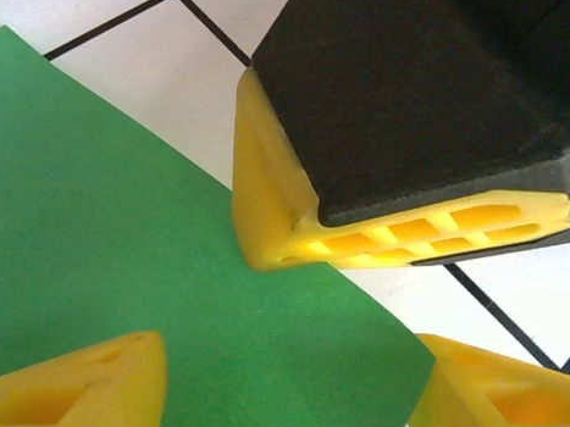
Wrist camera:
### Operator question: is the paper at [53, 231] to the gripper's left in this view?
yes

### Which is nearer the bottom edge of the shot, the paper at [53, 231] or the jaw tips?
the jaw tips

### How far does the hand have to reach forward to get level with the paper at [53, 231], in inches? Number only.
2.4

